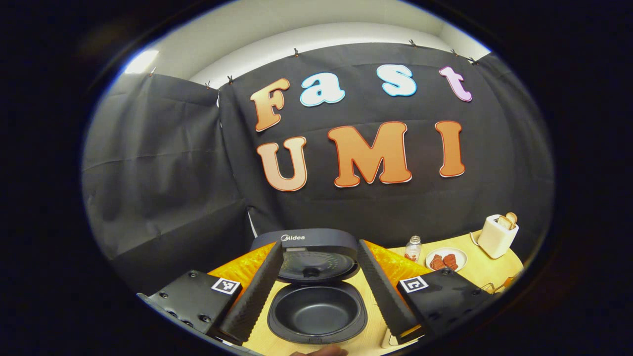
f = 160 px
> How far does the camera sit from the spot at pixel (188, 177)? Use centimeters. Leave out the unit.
64.3
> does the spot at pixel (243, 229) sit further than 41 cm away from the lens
Yes.
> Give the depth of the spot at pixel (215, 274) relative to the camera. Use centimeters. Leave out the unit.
7.5
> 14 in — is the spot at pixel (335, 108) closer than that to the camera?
No.
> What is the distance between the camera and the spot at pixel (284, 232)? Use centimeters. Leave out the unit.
23.7
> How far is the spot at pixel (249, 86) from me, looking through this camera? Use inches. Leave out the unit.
33.5
